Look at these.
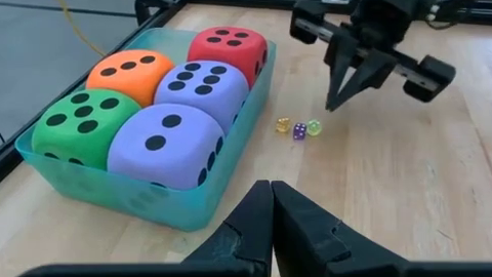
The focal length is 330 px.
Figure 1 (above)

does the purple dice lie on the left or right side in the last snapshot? left
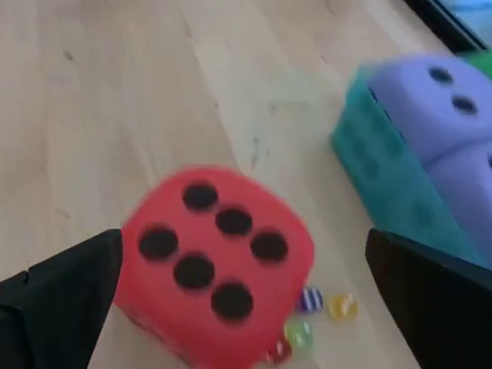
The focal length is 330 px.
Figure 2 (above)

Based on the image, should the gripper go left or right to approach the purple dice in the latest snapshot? right
